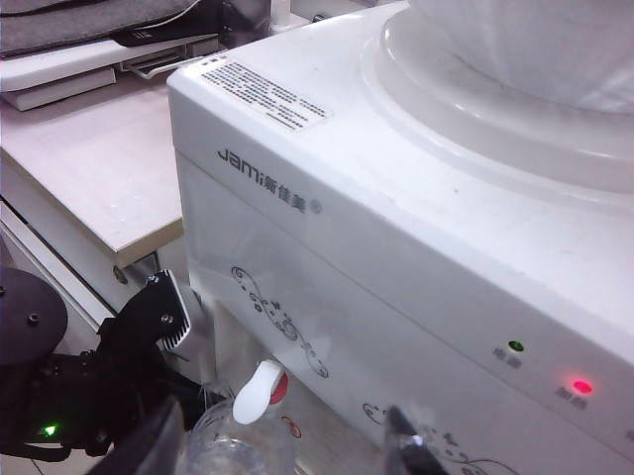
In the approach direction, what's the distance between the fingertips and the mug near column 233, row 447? 11.8 centimetres
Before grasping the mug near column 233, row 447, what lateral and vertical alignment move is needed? 5.3 centimetres to the left and 19.4 centimetres down
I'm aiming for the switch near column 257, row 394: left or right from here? Left
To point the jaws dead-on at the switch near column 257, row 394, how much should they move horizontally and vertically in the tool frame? 3.5 centimetres to the left and 15.0 centimetres down
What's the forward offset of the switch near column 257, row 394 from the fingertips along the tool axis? 12.6 centimetres
